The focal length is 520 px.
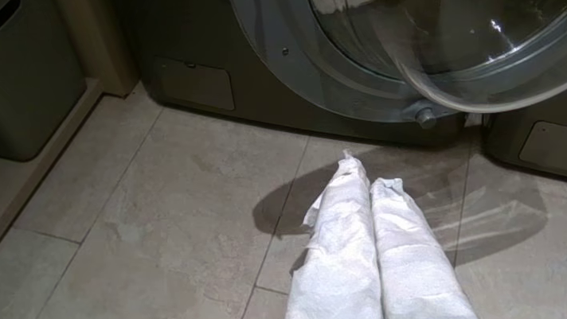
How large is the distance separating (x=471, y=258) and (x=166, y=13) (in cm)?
75.2

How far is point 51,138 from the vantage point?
1155mm

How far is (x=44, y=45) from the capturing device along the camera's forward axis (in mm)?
1068

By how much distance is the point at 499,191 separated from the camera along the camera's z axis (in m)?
1.065

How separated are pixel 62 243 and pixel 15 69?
337mm

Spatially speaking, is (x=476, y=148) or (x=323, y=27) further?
(x=476, y=148)

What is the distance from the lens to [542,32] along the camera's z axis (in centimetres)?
59.1

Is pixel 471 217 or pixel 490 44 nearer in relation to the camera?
pixel 490 44

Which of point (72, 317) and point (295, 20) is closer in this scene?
point (295, 20)

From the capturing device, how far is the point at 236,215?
107.3cm

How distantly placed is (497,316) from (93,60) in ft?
3.305

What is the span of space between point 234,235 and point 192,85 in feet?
1.181

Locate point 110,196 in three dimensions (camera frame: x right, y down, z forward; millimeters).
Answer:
(-366, 81, 1126)

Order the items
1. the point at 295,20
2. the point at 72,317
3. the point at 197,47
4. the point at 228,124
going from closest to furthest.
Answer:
the point at 295,20
the point at 72,317
the point at 197,47
the point at 228,124

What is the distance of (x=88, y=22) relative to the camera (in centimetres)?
112.8

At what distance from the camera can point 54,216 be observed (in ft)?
3.602

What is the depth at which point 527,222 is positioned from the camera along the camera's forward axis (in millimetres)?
1009

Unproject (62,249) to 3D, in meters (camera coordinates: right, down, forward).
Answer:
(-0.437, 0.179, 1.045)

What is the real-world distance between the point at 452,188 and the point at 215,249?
20.01 inches

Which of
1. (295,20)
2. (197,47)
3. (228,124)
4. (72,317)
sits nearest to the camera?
(295,20)

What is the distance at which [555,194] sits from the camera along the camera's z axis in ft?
3.439

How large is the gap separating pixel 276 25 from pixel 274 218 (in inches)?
22.15

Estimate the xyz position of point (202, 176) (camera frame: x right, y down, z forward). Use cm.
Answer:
(-17.5, 3.8, 114.8)
